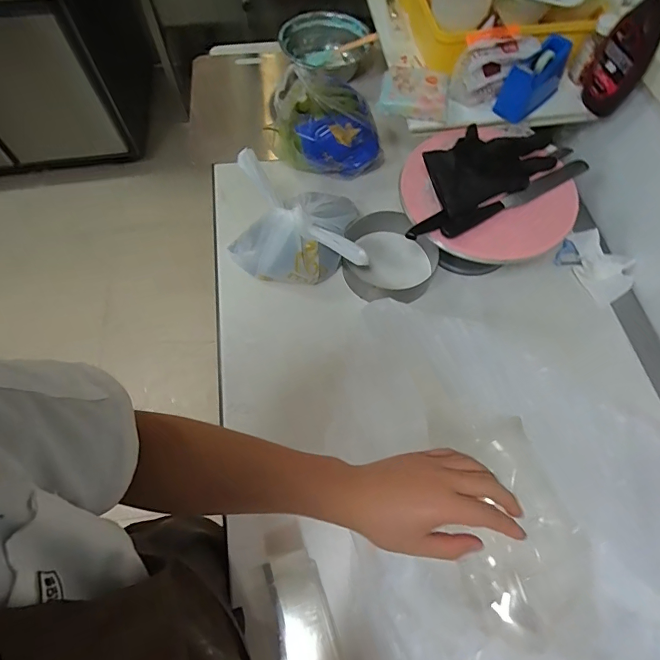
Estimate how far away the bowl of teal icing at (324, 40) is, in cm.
110.2
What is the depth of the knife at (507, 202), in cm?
70.0
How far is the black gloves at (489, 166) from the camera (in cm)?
71.2
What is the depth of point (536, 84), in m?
0.73
